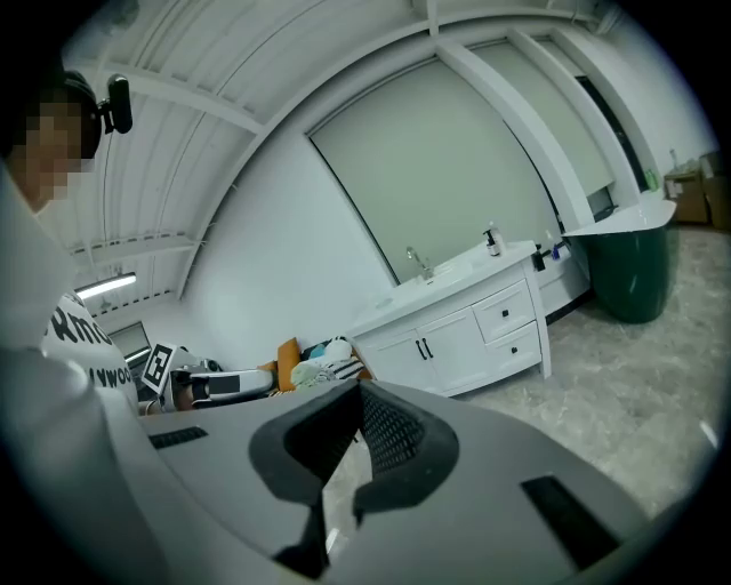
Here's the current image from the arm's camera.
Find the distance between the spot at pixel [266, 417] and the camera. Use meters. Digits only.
0.060
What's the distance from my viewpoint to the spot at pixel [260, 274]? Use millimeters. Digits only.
1684
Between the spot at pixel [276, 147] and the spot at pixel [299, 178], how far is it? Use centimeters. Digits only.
51.7
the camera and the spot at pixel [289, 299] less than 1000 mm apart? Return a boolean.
false
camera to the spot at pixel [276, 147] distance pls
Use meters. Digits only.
1.284
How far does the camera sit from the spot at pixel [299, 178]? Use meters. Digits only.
1.294
